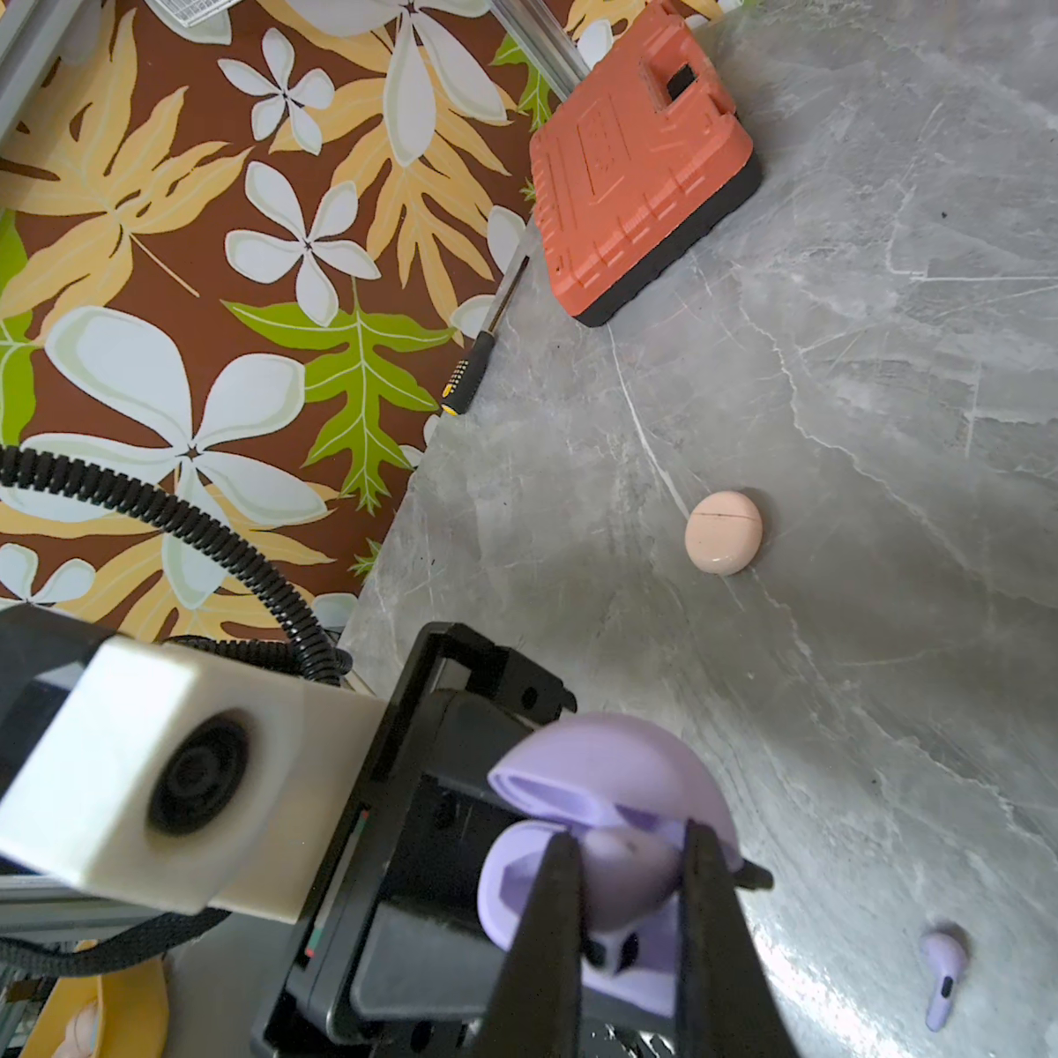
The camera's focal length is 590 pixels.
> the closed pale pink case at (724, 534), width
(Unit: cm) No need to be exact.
My estimate is 5 centimeters.
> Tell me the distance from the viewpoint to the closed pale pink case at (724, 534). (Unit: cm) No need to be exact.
Depth: 35 centimeters.
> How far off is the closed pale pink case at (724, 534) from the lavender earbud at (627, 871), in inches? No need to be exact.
approx 11 inches
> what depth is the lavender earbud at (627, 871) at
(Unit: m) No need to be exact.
I'd estimate 0.09 meters.
